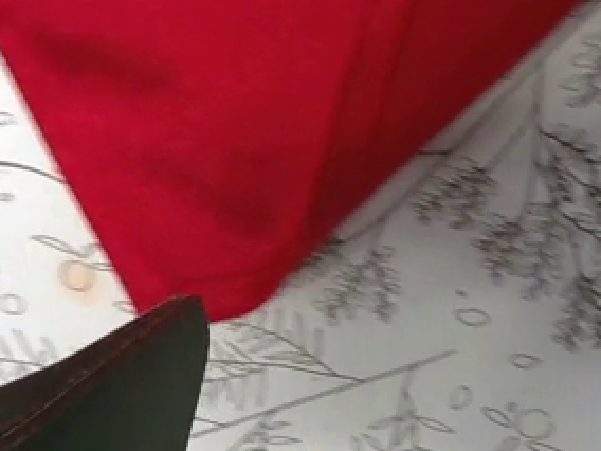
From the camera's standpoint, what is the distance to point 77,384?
106 millimetres

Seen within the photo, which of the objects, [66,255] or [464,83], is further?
[66,255]

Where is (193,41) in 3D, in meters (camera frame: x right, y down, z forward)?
(-0.022, -0.040, 0.183)

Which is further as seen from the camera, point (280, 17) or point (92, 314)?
point (92, 314)

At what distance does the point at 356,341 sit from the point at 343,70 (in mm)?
63

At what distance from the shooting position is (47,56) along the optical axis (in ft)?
0.648

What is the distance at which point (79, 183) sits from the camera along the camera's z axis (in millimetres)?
206

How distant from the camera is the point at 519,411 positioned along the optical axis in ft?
0.608

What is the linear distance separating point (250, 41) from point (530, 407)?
0.333ft

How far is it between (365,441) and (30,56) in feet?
0.390

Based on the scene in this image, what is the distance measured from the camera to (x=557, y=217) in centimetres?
16.8

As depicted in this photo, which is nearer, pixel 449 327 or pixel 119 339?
pixel 119 339

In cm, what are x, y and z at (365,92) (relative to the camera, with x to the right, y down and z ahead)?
(1.4, -2.8, 17.3)

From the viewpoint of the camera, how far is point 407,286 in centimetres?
18.5

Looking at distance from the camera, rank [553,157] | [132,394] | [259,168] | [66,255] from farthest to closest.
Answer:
[66,255]
[259,168]
[553,157]
[132,394]

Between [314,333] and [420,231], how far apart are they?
37 millimetres

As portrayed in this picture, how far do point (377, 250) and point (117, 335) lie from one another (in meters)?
0.073

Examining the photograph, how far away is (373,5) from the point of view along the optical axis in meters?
0.167

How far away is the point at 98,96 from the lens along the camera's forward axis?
0.196 metres

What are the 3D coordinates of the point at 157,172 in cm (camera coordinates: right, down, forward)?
(-3.2, -1.2, 19.7)

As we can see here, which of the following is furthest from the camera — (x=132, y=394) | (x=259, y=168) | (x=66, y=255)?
(x=66, y=255)

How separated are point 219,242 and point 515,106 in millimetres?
75

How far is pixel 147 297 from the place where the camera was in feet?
0.684
